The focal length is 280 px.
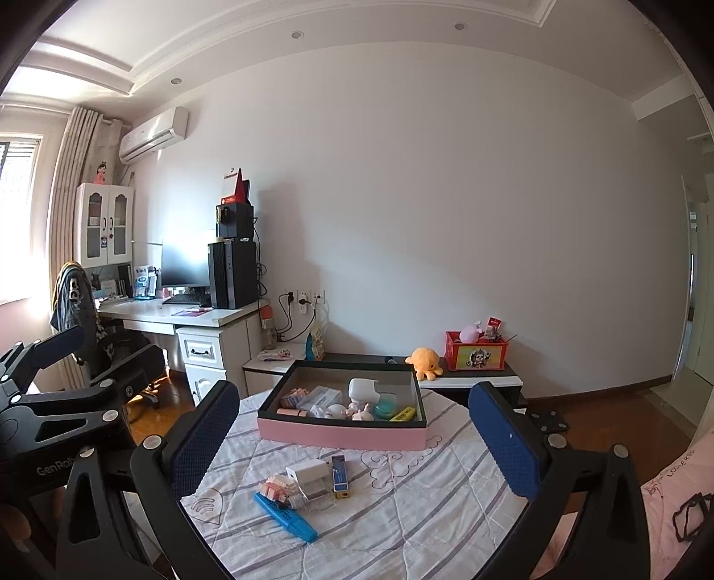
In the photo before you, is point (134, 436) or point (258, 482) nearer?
point (258, 482)

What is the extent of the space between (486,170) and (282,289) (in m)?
1.45

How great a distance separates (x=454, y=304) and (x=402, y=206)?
636mm

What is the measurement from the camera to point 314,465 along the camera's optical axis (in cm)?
33.0

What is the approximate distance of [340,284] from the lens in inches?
63.04

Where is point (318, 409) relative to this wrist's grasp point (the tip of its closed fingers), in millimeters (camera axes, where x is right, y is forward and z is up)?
(-57, 309, -138)

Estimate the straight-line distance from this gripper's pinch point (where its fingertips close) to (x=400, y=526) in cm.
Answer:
26.2

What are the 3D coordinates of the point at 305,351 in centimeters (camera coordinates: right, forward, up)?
(-26.8, 156.0, -26.7)

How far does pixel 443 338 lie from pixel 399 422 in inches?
49.50

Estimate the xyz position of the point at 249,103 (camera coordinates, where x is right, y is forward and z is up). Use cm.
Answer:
(-74.4, 149.2, 146.6)

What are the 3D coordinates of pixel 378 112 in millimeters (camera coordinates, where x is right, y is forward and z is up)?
(162, 1391, 1195)

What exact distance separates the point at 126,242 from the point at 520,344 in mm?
3183

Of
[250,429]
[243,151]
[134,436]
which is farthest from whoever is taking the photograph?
[243,151]

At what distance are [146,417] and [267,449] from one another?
5.569ft

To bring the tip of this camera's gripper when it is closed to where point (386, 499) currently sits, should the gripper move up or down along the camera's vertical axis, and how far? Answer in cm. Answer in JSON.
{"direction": "down", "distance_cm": 22.0}

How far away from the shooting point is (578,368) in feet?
4.72

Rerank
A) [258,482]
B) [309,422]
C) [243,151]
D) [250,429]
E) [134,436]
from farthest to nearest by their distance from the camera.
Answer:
[243,151]
[134,436]
[250,429]
[309,422]
[258,482]

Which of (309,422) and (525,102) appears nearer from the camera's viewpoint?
(309,422)

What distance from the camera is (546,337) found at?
145.1 cm

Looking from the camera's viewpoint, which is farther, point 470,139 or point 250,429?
point 470,139

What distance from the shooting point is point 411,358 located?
4.483 ft

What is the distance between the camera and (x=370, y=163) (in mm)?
1459

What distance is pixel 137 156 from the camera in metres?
1.65

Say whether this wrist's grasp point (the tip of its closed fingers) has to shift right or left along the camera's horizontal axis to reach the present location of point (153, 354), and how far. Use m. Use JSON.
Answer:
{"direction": "left", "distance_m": 0.106}

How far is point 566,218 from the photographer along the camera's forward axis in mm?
1304

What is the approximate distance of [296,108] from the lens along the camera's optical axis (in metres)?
1.46

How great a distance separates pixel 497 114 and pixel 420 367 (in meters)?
1.64
